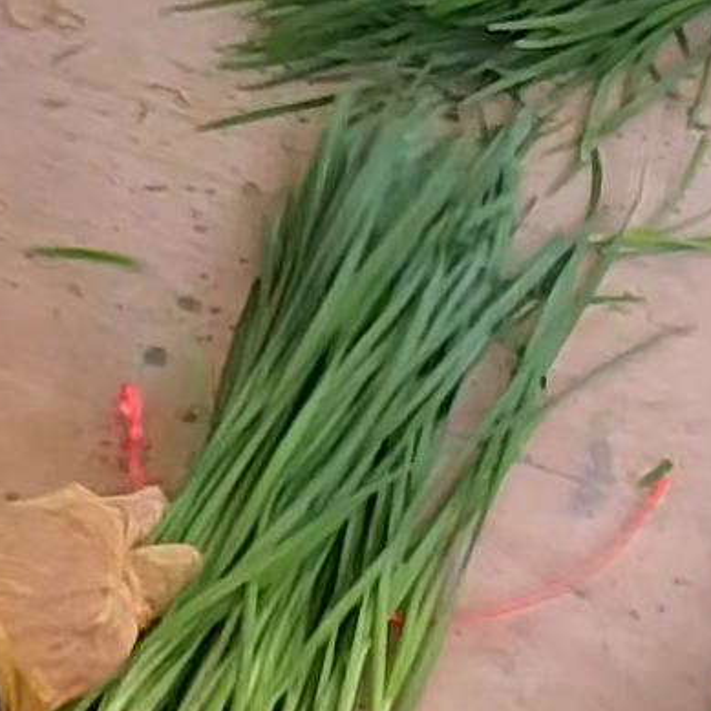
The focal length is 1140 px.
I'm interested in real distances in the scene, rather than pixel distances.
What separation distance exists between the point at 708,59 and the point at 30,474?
47.6 centimetres

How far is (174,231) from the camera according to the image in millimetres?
604

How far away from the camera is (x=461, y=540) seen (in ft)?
1.537

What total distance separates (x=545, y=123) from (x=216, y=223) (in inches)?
7.94

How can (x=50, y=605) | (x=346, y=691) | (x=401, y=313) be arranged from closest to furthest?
(x=50, y=605)
(x=346, y=691)
(x=401, y=313)

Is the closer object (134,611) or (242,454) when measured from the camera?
(134,611)

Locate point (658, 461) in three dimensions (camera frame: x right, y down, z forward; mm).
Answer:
(136, 48, 502)

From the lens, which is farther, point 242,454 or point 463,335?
point 463,335

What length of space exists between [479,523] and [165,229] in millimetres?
242

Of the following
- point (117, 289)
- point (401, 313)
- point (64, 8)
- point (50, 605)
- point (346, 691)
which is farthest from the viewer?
point (64, 8)

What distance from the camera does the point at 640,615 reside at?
0.453 m

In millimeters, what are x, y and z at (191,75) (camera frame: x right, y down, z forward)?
(-98, -166, 697)

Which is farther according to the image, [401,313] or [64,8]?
[64,8]

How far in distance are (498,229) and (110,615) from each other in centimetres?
29.1

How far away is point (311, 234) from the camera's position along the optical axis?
21.53 inches

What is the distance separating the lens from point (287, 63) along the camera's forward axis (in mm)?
700

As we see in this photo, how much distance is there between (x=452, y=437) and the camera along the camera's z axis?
1.629 feet

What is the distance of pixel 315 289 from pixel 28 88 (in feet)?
0.925

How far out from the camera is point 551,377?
53.4 cm

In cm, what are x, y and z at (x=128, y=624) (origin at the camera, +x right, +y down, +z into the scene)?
(-7.5, 8.9, 37.7)

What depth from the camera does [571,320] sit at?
56.0cm

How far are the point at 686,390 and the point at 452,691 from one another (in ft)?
0.636

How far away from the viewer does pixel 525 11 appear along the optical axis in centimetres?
69.8
